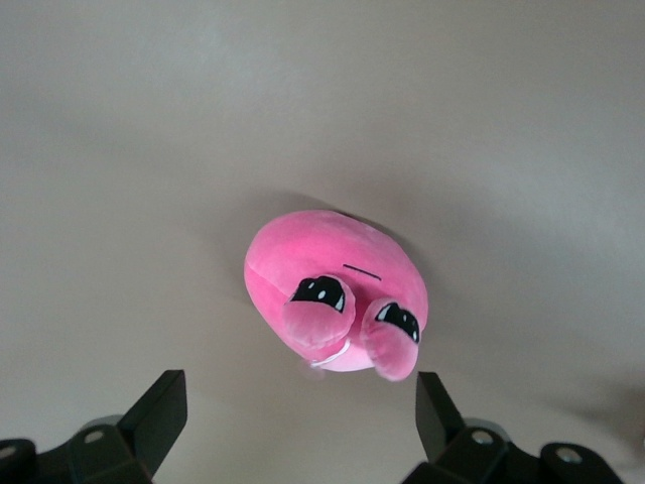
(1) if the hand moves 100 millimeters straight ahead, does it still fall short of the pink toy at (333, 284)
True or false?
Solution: True.
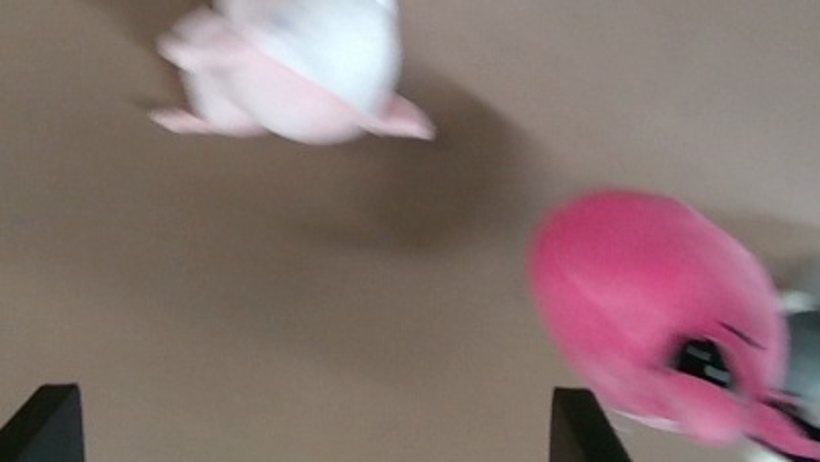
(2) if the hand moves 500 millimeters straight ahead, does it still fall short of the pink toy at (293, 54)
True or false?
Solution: False.
